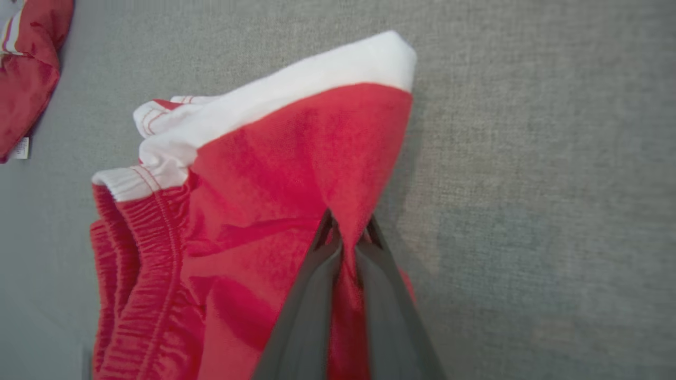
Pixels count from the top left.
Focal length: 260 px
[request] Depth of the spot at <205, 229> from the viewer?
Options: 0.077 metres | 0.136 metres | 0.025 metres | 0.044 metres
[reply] 0.136 metres
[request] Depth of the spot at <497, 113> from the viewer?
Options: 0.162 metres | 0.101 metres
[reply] 0.101 metres
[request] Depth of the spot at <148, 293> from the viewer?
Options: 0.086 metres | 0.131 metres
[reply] 0.131 metres
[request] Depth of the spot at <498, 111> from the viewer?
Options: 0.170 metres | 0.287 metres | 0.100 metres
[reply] 0.100 metres
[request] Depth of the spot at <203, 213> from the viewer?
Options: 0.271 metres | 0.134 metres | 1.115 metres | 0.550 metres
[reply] 0.134 metres
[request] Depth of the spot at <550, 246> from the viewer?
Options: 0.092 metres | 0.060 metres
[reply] 0.092 metres
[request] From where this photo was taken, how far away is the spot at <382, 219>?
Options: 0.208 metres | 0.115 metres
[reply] 0.115 metres
